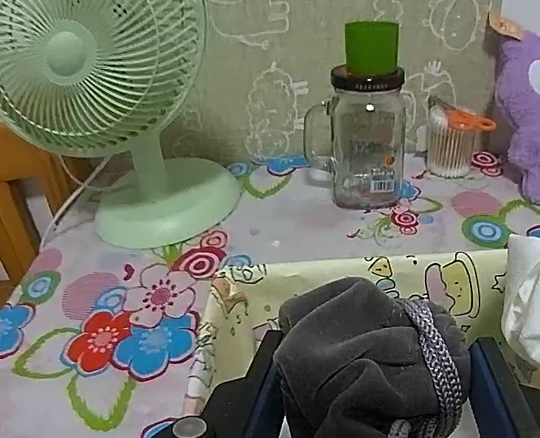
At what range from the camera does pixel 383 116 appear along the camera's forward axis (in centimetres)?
41.0

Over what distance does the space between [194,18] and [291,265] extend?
0.692 feet

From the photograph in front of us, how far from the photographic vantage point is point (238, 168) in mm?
579

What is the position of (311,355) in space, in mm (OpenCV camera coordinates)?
(9, 31, 100)

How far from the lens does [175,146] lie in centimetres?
60.0

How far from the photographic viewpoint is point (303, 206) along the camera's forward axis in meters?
0.486

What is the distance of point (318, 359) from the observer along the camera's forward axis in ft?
0.325

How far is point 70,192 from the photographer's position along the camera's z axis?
1.938ft

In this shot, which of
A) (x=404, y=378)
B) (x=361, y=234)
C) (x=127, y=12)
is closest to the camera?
(x=404, y=378)

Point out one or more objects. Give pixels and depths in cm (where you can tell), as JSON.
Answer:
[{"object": "yellow printed fabric bin", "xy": [447, 276], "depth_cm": 23.3}, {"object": "green fan", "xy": [85, 36], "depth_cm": 30.1}, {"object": "glass jar", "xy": [366, 139]}, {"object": "grey drawstring pouch", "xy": [366, 375], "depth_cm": 9.5}, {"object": "green cup", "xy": [371, 45], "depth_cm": 38.8}]

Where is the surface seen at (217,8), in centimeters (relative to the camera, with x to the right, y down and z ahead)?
(-7.3, -24.8, 50.3)

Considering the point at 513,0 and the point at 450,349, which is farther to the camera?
the point at 513,0

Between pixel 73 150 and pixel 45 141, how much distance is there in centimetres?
2.8

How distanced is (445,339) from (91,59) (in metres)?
0.315

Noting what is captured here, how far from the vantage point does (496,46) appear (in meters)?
0.489

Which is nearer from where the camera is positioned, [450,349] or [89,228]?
[450,349]

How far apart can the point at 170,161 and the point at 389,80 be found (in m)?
0.298

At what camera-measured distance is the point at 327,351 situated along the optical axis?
0.330 ft
